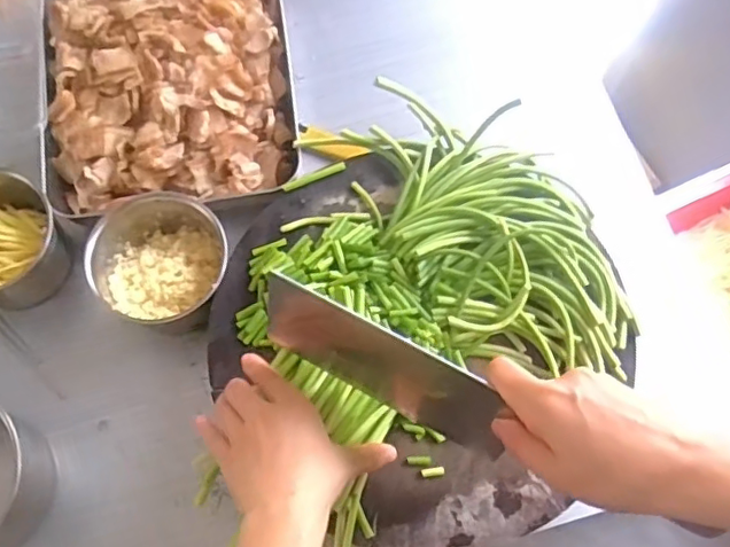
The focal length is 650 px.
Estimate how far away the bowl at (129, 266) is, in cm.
57.5
